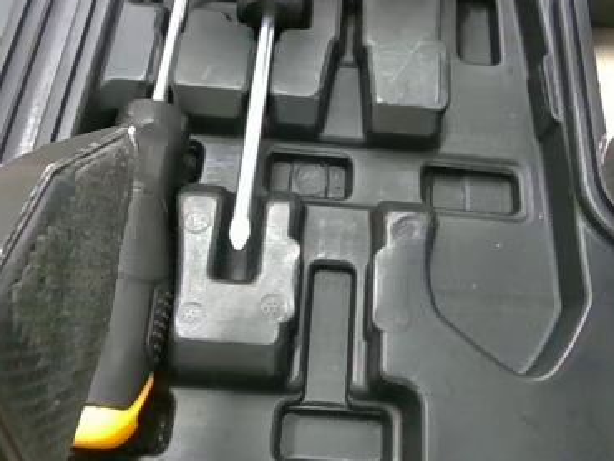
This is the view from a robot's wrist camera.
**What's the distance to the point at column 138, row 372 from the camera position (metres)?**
Approximately 0.150 metres

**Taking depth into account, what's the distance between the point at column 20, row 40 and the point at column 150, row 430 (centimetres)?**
Approximately 11.3 centimetres

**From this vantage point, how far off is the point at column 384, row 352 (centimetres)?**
Approximately 15.5 centimetres

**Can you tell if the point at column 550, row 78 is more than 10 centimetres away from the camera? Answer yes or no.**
Yes

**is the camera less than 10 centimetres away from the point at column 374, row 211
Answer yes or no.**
No

